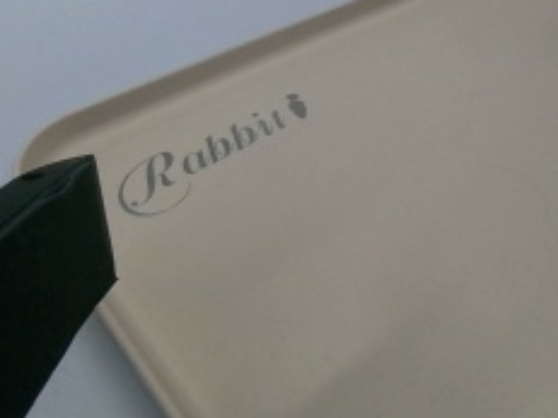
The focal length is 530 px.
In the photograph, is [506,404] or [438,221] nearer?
[506,404]

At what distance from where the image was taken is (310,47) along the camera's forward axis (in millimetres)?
290

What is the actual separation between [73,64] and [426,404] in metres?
0.245

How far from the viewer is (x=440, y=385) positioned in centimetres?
15.9

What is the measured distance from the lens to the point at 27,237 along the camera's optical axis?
0.075 meters

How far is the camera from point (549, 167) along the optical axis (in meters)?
0.223

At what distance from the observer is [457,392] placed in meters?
0.158

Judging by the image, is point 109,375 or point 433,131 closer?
point 109,375

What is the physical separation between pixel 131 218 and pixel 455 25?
223 millimetres

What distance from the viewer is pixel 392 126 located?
9.60 inches

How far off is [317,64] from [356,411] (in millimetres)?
186

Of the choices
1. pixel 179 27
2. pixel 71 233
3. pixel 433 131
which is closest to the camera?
pixel 71 233

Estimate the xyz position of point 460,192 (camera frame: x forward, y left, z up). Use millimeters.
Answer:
(214, -76, 7)

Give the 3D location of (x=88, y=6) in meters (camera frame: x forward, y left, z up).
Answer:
(0.334, 0.120, 0.128)

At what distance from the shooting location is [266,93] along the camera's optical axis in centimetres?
26.2

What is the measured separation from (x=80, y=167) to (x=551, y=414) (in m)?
0.147

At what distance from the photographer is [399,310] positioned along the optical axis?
0.178 metres

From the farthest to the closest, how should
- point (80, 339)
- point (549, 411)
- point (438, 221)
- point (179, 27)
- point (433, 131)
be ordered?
1. point (179, 27)
2. point (433, 131)
3. point (438, 221)
4. point (80, 339)
5. point (549, 411)

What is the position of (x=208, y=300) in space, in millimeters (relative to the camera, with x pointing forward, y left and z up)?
(182, 24, -31)

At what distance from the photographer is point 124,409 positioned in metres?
0.159

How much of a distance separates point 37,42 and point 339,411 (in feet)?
0.869

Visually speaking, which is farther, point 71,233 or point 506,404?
point 506,404

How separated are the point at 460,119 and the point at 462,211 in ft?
0.200
